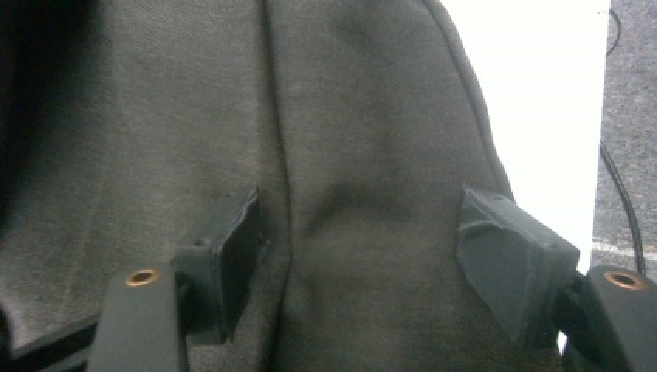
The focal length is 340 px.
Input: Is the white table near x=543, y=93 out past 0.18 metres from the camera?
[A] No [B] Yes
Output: [A] No
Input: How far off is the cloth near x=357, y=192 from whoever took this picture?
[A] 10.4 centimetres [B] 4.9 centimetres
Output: [A] 10.4 centimetres
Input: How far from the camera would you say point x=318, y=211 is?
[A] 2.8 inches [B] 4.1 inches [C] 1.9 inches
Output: [B] 4.1 inches
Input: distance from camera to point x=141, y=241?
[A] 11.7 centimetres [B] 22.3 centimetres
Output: [A] 11.7 centimetres
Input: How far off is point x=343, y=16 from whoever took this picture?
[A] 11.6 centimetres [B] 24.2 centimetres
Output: [A] 11.6 centimetres
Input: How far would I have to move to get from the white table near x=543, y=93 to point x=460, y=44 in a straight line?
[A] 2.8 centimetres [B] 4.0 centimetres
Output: [B] 4.0 centimetres
